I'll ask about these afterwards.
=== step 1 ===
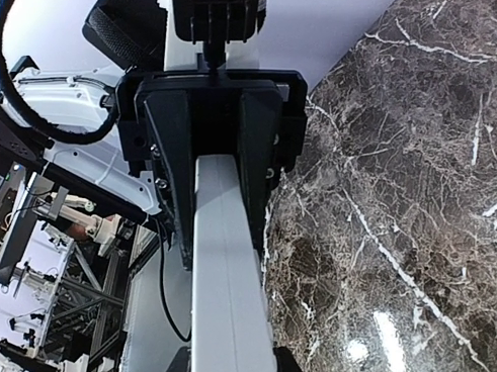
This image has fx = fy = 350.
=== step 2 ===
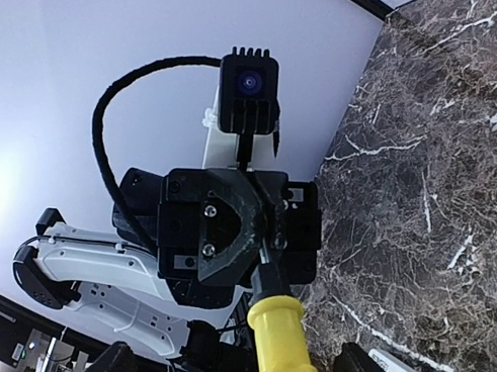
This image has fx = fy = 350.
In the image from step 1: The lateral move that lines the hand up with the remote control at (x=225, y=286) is 0.3 centimeters left.
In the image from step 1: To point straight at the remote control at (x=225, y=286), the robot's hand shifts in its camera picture up.
